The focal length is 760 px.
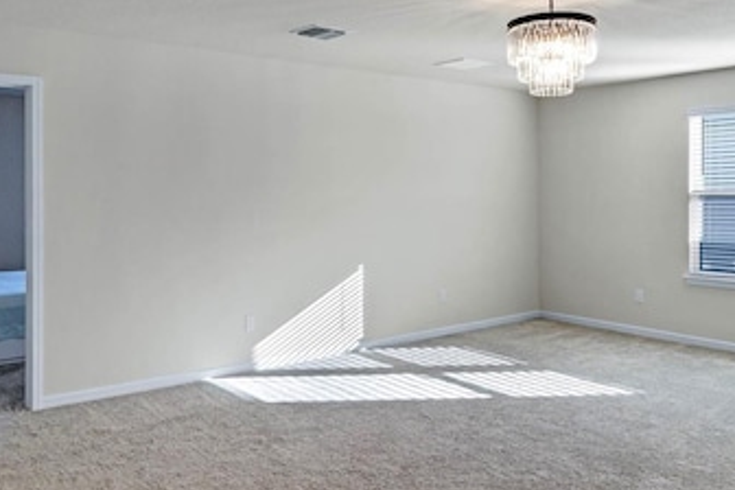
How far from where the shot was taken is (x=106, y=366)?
16.9 ft

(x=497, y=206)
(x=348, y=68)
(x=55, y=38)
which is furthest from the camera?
(x=497, y=206)

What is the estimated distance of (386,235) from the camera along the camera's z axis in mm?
6683

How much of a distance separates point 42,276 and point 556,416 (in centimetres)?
332

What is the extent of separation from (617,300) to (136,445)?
15.6ft

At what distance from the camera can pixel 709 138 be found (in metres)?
6.46

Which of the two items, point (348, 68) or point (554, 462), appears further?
point (348, 68)

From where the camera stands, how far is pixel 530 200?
784 cm

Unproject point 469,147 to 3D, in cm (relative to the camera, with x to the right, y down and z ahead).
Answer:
(99, -95, 724)

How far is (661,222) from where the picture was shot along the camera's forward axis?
680cm

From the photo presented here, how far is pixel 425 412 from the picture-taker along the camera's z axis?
186 inches

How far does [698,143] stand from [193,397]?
15.4 feet

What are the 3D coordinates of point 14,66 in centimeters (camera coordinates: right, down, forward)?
(-218, -111, 470)

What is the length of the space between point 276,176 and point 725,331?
3999 mm

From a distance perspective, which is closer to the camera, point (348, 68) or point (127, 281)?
point (127, 281)

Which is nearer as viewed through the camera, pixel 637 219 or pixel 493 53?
pixel 493 53

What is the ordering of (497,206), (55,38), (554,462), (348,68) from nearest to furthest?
(554,462) < (55,38) < (348,68) < (497,206)

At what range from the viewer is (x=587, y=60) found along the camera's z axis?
3719 millimetres

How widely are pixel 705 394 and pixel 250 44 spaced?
155 inches

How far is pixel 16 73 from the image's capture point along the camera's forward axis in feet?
15.5

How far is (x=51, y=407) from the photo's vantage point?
4912mm

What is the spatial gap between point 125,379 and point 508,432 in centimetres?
261

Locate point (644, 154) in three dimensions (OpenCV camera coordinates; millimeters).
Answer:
(2565, -845, 6869)
